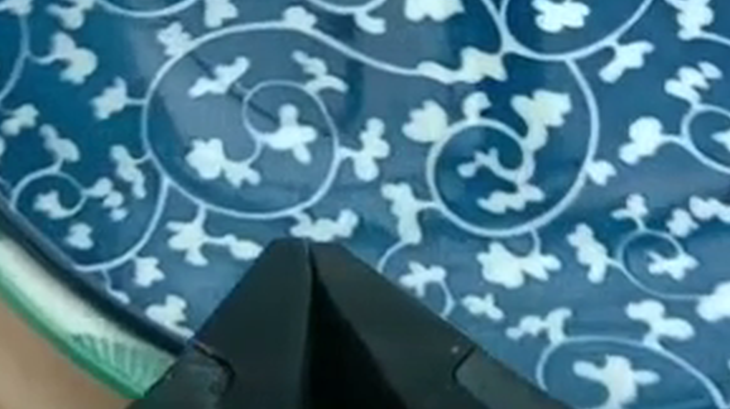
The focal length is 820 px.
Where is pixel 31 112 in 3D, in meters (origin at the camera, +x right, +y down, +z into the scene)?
(-0.048, -0.013, 0.112)

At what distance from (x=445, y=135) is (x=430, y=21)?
2.1cm

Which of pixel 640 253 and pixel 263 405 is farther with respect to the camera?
pixel 640 253

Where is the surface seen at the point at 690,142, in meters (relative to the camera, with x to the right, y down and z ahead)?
(0.047, -0.010, 0.129)

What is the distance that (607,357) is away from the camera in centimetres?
11.1

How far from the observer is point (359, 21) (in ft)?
0.43

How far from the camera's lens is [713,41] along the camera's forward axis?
5.35 inches

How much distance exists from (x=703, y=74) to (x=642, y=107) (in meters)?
0.01

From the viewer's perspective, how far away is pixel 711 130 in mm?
130

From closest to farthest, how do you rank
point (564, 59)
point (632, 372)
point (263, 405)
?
point (263, 405)
point (632, 372)
point (564, 59)

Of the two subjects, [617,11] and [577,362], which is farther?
[617,11]

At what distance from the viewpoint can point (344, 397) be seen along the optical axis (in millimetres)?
85

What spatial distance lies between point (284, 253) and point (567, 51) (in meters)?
0.06

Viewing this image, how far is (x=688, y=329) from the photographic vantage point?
0.373ft

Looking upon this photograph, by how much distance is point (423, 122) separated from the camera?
0.13 meters

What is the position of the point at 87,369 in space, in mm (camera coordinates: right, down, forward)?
(-37, 22, 105)

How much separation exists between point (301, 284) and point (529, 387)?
0.094ft

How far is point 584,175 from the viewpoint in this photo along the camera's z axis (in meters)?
0.12

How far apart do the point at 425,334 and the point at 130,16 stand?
75 millimetres

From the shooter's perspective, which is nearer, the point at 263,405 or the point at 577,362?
the point at 263,405

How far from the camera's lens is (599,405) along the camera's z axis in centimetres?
10.6

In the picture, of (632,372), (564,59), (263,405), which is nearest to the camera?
(263,405)
